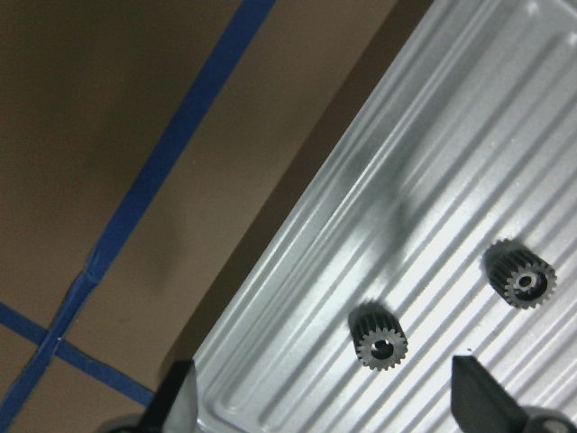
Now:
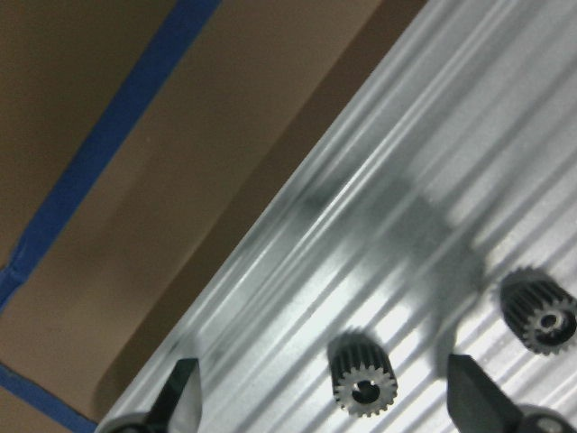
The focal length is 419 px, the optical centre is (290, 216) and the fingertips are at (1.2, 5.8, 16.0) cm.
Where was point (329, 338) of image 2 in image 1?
[349, 310]
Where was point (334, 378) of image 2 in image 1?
[355, 340]
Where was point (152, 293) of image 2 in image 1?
[203, 286]
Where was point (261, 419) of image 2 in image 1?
[298, 381]
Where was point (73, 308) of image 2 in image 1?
[140, 301]
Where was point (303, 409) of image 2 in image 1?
[332, 370]
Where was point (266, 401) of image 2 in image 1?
[301, 366]
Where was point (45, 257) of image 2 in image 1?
[115, 262]
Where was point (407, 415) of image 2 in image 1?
[418, 370]
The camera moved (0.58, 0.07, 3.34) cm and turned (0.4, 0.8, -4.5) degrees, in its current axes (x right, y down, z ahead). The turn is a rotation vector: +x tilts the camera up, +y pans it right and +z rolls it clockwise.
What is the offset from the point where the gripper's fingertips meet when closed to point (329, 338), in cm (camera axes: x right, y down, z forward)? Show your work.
Same point in image 1: (349, 310)
Lens distortion: small
Without the rotation = (349, 310) rotated by (-0.4, -0.8, 4.5) degrees = (335, 317)
Disparity in y = 317 - 338 = -21 px
Pixels from centre = 317 - 216 = 101 px
Depth = (focal length · move down - pixels from centre · move ahead) / disparity = (419 · 0.07 - 101 · 3.34) / (-21) = (29.33 - 337.34) / (-21) = -308.01 / (-21) = 14.7 cm
Right of the camera = (x - centre x) · depth / focal length = (329 - 290) · 14.7 / 419 = 1.4 cm
Down from the camera = (y - centre y) · depth / focal length = (338 - 216) · 14.7 / 419 = 4.3 cm
Offset = (right, down, depth) - fingertips = (1.4, 4.3, 14.7) - (1.2, 5.8, 16.0) = (0.2, -1.5, -1.3) cm
Is that point where the fingertips would close? maybe
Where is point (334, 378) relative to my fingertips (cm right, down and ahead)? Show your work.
Same point in image 1: (355, 340)
Lens distortion: small
Without the rotation = (355, 340) rotated by (-0.4, -0.8, 4.5) degrees = (339, 347)
Disparity in y = 347 - 378 = -31 px
Pixels from centre = 347 - 216 = 131 px
Depth = (focal length · move down - pixels from centre · move ahead) / disparity = (419 · 0.07 - 131 · 3.34) / (-31) = (29.33 - 437.54) / (-31) = -408.21 / (-31) = 13.2 cm
Right of the camera = (x - centre x) · depth / focal length = (334 - 290) · 13.2 / 419 = 1.4 cm
Down from the camera = (y - centre y) · depth / focal length = (378 - 216) · 13.2 / 419 = 5.1 cm
Offset = (right, down, depth) - fingertips = (1.4, 5.1, 13.2) - (1.2, 5.8, 16.0) = (0.2, -0.7, -2.8) cm
Is that point where the fingertips would close? maybe
